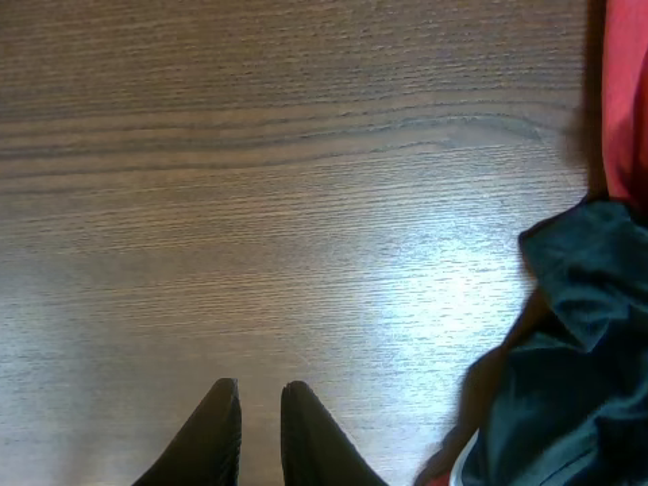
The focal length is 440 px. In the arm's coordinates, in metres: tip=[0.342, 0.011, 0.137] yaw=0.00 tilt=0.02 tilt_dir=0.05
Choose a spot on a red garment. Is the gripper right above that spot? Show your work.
Red garment: at (645, 22)
Spot straight below the gripper: (256, 192)
Gap right in the image ≈ 0.166 m
Gap up in the image ≈ 0.080 m
Image right, in the arm's axes = (cos(yaw), sin(yaw)) = (cos(0.00), sin(0.00)) = (1.000, 0.000)
Image up, in the arm's axes = (-sin(yaw), cos(yaw)) = (0.000, 1.000)
Move = gap right · image right + gap up · image up = 0.166 · (1.000, 0.000) + 0.080 · (0.000, 1.000) = (0.166, 0.080) m
Target = tip + move = (0.342, 0.011) + (0.166, 0.080) = (0.508, 0.091) m
Distance to move = √(0.166² + 0.080²) = 0.184 m
Lined up (within 0.02 m)? 0.184 ≥ 0.02, so no
